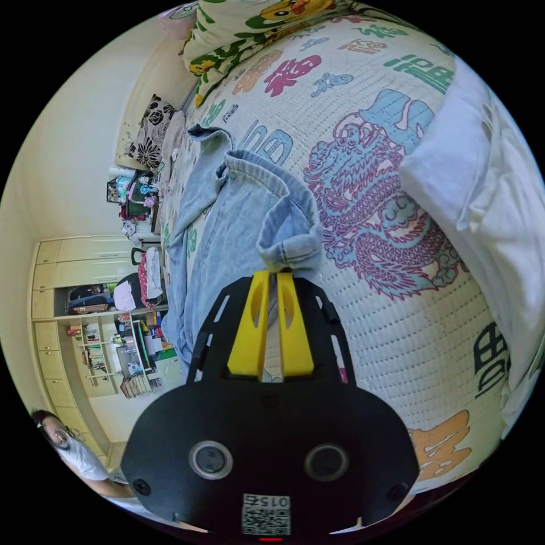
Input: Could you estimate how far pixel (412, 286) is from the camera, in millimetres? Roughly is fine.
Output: 86 millimetres.
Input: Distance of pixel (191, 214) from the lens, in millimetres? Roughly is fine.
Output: 354 millimetres.
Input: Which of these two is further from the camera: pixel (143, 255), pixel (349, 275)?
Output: Pixel (143, 255).
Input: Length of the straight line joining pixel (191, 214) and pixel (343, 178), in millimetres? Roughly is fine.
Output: 363 millimetres.
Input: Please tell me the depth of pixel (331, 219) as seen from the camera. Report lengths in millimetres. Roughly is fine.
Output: 128 millimetres.
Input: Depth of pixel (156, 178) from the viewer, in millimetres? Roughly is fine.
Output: 1214 millimetres.
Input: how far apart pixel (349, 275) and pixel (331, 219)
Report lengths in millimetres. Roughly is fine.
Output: 50 millimetres.
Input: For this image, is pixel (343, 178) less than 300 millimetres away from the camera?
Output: Yes.
